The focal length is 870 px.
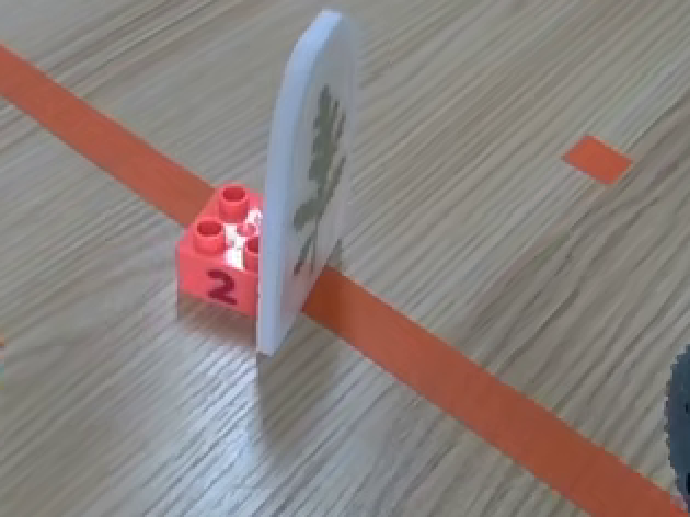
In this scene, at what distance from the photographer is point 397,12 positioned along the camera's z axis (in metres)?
0.38

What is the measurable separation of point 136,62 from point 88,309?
0.410ft

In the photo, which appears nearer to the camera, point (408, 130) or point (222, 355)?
point (222, 355)

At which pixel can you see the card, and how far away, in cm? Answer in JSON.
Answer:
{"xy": [307, 178], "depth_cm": 21.8}

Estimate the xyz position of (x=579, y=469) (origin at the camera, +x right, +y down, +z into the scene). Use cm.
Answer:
(6.2, 5.7, 23.3)

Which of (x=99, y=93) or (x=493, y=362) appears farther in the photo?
(x=99, y=93)

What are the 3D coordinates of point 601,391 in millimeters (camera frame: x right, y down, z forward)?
(73, 38, 252)

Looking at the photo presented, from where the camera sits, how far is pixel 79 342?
0.25 meters

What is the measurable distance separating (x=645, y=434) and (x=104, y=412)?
0.15m

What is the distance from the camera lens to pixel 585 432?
0.24 m

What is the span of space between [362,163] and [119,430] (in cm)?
13.3

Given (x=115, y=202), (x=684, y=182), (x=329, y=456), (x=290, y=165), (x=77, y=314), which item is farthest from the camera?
(x=684, y=182)

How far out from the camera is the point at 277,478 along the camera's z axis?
22.3 centimetres

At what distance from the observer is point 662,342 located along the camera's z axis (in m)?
0.27

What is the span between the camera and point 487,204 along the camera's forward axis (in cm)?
30.0

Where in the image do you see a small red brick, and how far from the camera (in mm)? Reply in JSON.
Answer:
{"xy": [222, 261], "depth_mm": 247}

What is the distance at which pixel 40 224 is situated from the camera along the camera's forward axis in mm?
276

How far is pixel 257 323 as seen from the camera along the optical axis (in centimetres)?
25.7

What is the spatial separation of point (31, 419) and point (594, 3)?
0.971 ft
